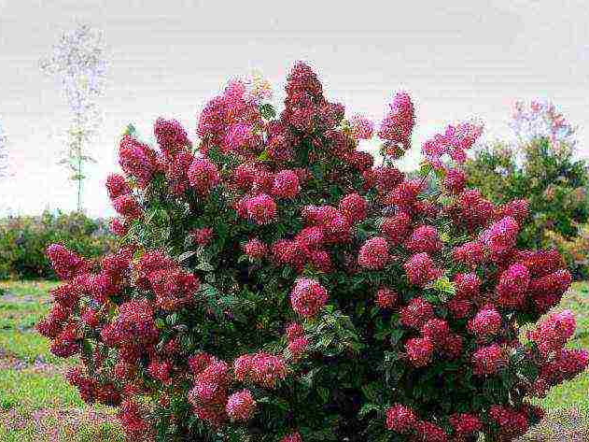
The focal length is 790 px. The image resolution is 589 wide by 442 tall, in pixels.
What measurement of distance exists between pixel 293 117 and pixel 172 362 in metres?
1.52

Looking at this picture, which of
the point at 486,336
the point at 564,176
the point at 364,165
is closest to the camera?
the point at 486,336

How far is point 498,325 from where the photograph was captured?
389cm

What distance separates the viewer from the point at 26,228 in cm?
2375

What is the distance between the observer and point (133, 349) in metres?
4.10

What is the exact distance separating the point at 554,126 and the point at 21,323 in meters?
31.5

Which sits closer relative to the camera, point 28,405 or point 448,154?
point 448,154

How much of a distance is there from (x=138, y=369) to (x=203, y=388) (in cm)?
76

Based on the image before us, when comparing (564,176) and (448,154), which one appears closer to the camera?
(448,154)

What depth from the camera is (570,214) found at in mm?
24633

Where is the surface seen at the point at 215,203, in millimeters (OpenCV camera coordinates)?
(-430, -96, 4271)

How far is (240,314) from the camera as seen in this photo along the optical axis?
404cm

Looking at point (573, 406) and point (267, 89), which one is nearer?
point (267, 89)

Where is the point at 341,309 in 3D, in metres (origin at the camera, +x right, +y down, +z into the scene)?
(0.24, 0.47, 4.13)

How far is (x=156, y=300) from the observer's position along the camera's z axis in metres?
4.18

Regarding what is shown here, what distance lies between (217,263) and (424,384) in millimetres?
1272

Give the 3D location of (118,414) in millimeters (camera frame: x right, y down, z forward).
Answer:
(-1036, 1135, 4638)

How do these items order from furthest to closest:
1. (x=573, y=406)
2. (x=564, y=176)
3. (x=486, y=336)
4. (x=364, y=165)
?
(x=564, y=176)
(x=573, y=406)
(x=364, y=165)
(x=486, y=336)

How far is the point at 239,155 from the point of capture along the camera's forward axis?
4.64m

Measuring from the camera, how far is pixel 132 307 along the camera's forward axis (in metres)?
4.16

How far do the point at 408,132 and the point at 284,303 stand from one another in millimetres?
1468

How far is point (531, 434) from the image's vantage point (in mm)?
6189

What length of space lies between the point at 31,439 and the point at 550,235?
20.1 meters
